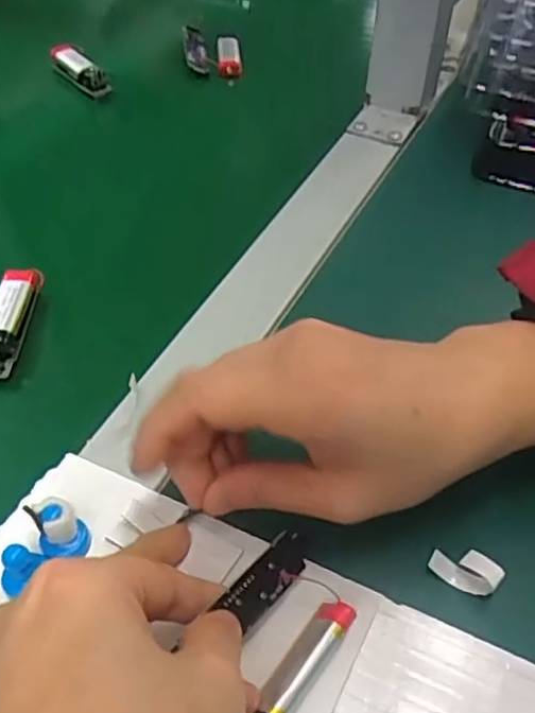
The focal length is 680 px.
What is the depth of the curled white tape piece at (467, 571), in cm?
26.0
